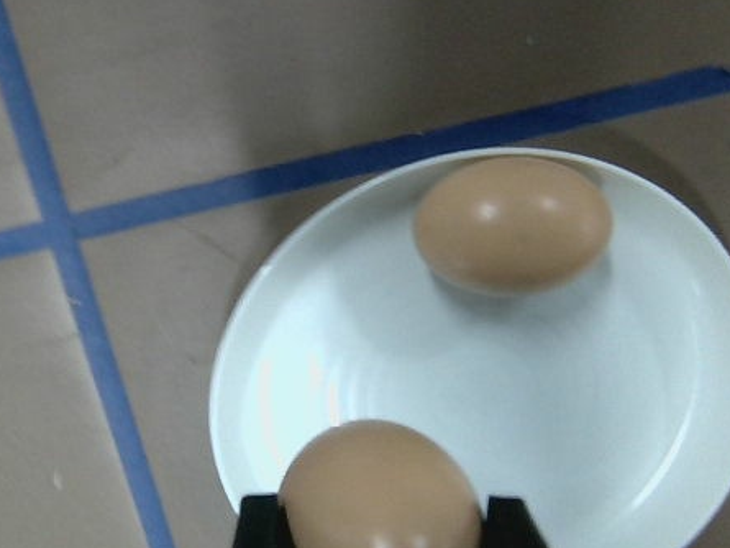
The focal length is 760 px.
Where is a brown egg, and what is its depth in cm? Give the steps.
Position in the image: (379, 527)
Endpoints: (291, 546), (480, 517)
Size in pixels = √((480 - 291)² + (546 - 517)²) = 191 px
True size ≈ 3.7 cm
Distance from the camera = focal length · true size / size in pixels = 760 · 3.7 / 191 = 14.7 cm
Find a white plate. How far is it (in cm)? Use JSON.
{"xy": [597, 394], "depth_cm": 26.8}
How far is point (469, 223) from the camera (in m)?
0.219
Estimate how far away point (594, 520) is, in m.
0.284
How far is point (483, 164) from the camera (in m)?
0.222
